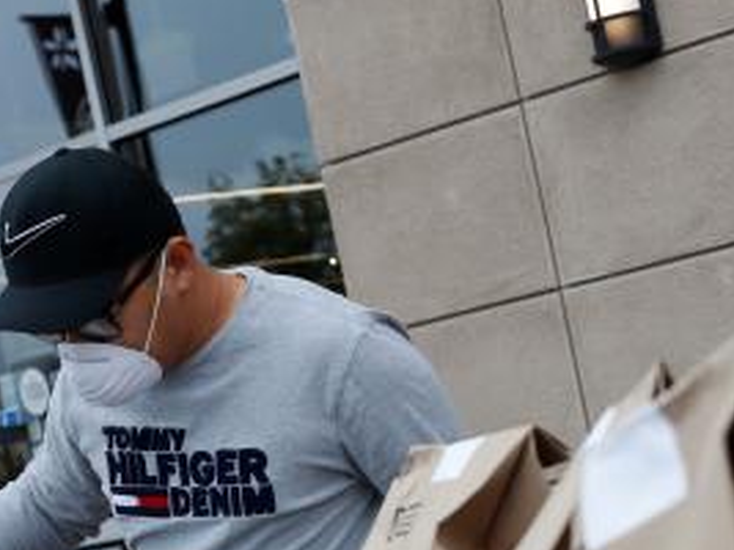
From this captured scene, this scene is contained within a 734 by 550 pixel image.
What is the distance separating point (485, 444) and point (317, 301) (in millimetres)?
1023

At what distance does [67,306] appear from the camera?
10.1 feet

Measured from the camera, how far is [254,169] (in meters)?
9.04

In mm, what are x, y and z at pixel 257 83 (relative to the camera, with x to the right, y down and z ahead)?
(-449, -791, 8944)

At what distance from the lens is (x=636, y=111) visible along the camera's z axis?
6076 mm

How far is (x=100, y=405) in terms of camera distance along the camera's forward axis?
131 inches

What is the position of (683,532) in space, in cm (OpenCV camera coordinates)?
(22, 18, 144)

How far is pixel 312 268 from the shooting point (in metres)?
8.77

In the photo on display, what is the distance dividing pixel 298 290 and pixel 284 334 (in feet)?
0.42

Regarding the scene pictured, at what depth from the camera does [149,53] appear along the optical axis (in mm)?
9573

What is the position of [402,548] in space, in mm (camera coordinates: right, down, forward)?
(39, 300, 2328)

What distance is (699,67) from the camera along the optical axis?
5.91 m

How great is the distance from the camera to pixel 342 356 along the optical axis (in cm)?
321

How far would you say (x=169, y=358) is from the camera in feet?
10.6
